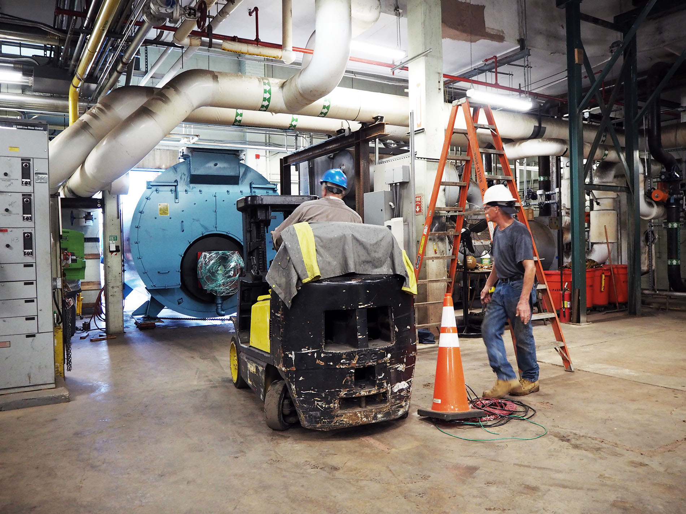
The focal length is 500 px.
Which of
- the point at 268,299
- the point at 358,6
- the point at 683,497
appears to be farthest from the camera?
the point at 358,6

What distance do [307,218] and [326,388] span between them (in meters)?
1.28

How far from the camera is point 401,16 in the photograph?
8.00 metres

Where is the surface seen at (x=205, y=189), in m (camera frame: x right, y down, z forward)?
(-2.27, -1.11, 8.28)

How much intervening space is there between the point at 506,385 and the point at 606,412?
0.73m

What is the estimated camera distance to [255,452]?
3.14 metres

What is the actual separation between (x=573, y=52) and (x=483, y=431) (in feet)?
22.9

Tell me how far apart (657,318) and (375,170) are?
5475 mm

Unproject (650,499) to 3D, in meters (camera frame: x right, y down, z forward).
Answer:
(1.50, 1.18, 2.44)

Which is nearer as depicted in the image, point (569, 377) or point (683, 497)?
point (683, 497)

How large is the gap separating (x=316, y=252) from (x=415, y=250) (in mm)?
3455

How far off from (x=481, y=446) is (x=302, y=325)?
1.35 m

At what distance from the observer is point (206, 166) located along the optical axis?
827 cm

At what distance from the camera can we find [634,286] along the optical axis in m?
8.86

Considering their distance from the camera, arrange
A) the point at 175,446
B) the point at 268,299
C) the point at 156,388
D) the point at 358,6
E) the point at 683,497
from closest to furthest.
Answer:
the point at 683,497 → the point at 175,446 → the point at 268,299 → the point at 156,388 → the point at 358,6

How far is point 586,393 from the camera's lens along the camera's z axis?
4.21 m

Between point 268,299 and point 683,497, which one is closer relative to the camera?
point 683,497

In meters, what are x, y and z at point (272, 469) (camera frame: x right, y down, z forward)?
(-0.40, 1.22, 2.87)

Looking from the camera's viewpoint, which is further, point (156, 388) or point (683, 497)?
point (156, 388)

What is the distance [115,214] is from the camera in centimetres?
779

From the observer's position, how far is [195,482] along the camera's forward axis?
2.73 m

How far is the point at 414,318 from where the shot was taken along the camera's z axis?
3.51 m

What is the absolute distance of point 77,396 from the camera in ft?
15.0
